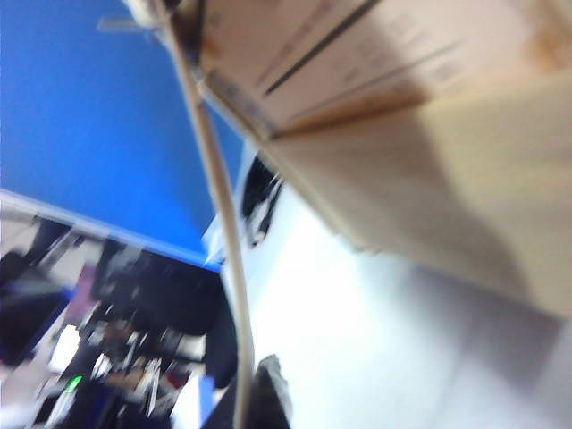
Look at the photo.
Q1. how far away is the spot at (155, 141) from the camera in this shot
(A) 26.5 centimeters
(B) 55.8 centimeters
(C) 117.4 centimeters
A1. B

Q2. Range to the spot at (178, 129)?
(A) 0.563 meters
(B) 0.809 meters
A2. A

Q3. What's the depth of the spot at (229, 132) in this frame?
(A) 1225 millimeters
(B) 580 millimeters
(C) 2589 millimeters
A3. B

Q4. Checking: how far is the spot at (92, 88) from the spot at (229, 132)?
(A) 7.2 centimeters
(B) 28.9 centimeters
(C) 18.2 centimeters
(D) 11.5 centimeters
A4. C

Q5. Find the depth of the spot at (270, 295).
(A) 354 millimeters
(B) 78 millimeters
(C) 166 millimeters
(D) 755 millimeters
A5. A

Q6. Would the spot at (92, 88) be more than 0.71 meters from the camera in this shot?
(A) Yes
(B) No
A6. B

